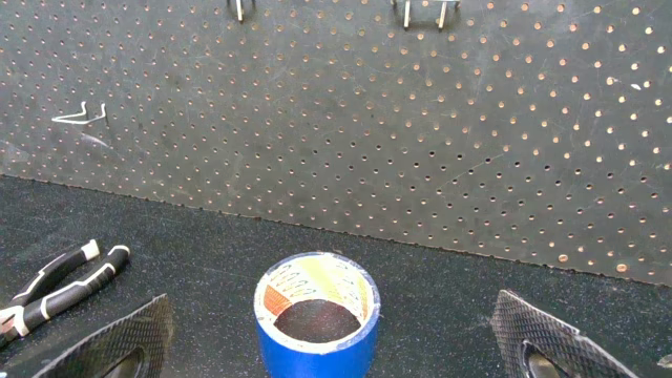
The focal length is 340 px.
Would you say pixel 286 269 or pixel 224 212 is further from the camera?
pixel 224 212

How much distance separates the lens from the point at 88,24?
36.5cm

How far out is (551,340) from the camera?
75mm

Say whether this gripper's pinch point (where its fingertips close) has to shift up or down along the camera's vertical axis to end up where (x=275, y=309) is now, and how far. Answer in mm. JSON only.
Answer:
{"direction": "down", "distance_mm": 62}

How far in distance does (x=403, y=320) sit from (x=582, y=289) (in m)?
0.179

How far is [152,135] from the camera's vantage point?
1.314 ft

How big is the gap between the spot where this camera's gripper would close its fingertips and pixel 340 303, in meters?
0.209

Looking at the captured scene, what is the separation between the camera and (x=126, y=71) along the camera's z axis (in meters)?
0.376

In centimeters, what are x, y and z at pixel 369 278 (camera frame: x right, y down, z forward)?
(2.6, 6.5, 25.9)

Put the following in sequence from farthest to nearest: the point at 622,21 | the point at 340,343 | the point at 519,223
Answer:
the point at 519,223
the point at 622,21
the point at 340,343

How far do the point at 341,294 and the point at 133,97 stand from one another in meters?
0.317

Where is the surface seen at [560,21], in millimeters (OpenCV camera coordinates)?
(176, -133, 265)

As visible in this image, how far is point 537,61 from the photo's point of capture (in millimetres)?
279

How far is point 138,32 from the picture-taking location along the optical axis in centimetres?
35.5

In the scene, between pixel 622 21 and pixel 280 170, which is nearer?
pixel 622 21

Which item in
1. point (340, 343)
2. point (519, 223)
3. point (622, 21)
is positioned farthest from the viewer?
point (519, 223)

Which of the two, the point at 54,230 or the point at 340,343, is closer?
the point at 340,343

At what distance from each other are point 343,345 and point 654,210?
303 mm

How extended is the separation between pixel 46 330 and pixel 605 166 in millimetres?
484

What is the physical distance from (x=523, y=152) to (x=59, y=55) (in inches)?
19.80

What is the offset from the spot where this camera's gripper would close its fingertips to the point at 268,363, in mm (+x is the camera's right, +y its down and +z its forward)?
(-46, 89, 139)

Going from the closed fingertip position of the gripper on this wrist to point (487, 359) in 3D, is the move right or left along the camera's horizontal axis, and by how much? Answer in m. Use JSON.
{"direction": "right", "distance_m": 0.115}

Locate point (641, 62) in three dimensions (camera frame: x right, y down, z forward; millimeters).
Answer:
(237, -101, 264)

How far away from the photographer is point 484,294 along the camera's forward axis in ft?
1.028

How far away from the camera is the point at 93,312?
0.287 metres

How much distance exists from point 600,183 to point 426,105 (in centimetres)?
16.8

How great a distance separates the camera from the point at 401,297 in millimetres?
308
